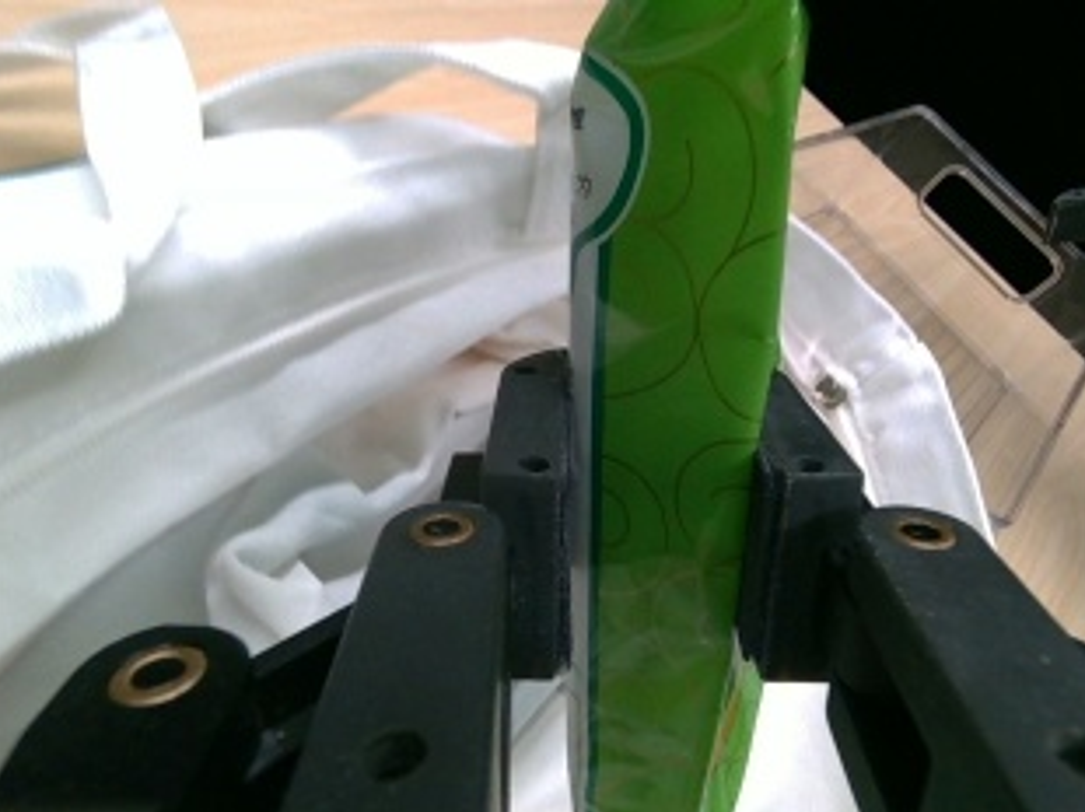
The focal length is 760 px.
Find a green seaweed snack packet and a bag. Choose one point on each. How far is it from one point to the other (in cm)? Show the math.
Green seaweed snack packet: pixel (687, 85), depth ≈ 7.2 cm
Bag: pixel (187, 330), depth ≈ 14.9 cm
Difference across the image ≈ 8.9 cm
Depth difference = 14.9 − 7.2 = 7.7 cm
Distance = √(difference across the image² + depth difference²) = √(8.9² + 7.7²) = 11.8 cm
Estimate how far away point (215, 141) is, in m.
0.168
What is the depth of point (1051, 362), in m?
0.491
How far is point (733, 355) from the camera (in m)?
0.081
